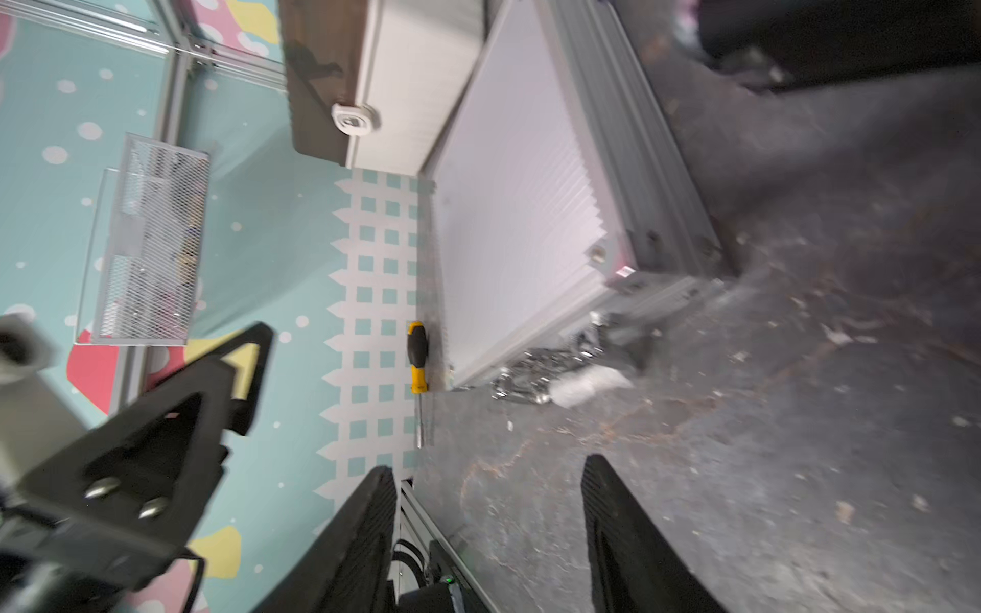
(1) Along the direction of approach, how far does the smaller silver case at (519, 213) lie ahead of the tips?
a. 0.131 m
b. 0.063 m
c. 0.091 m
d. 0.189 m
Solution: a
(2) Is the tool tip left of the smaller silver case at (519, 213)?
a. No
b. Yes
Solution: b
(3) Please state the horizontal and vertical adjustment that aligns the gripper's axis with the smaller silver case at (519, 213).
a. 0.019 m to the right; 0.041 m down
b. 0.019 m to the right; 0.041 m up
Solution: b
